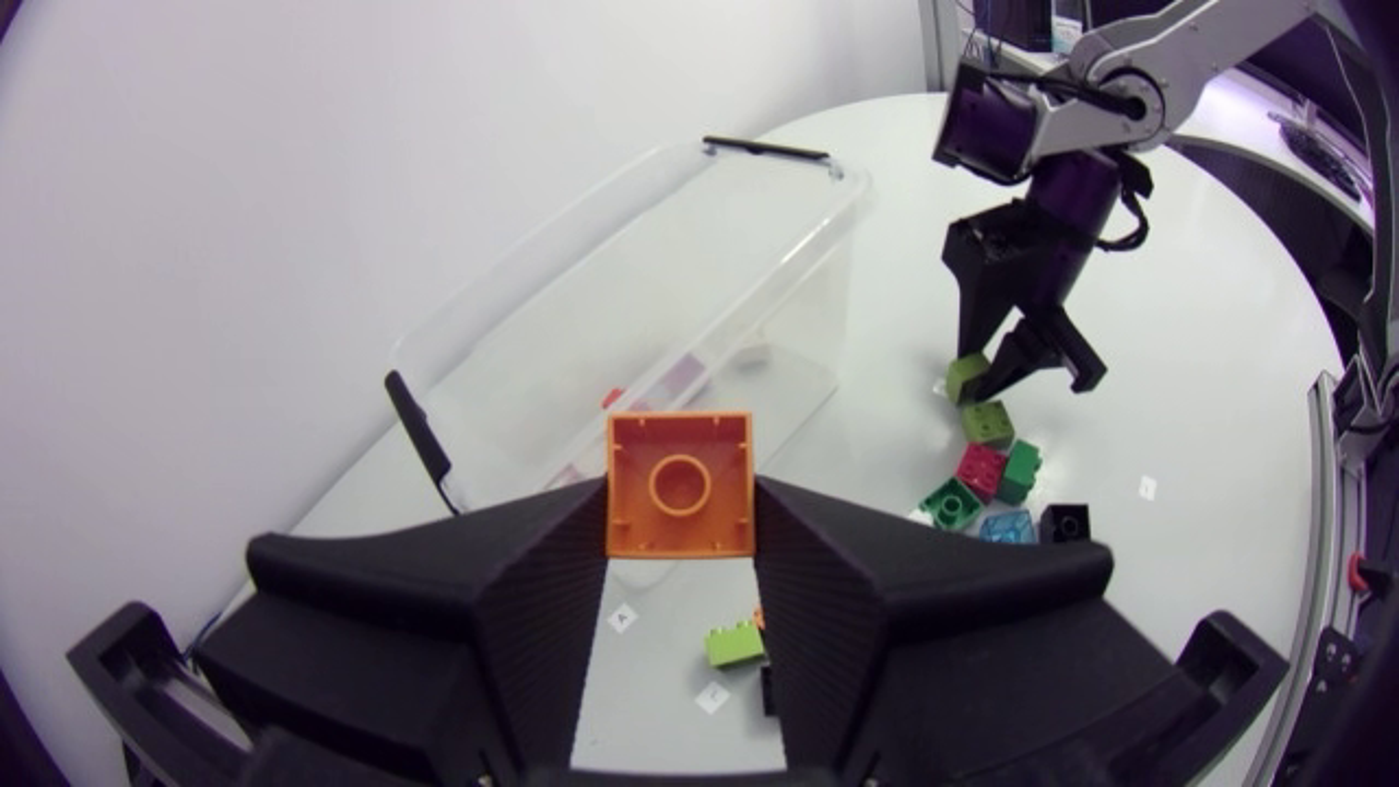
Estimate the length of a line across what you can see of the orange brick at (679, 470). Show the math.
Actual span ≈ 3.2 cm
Edge pixels: (679, 412), (679, 558)
Span in pixels = 558 - 412 = 146 px
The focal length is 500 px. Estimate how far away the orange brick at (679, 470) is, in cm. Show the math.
Depth = focal length × actual span / span in pixels = 500 × 3.2 / 146 = 11.0 cm
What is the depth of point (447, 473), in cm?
19.0
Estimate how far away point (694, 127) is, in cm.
68.7
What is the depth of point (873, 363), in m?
0.39
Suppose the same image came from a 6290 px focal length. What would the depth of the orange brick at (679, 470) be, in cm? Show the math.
Depth = focal length × actual span / span in pixels = 6290 × 3.2 / 146 = 137.9 cm
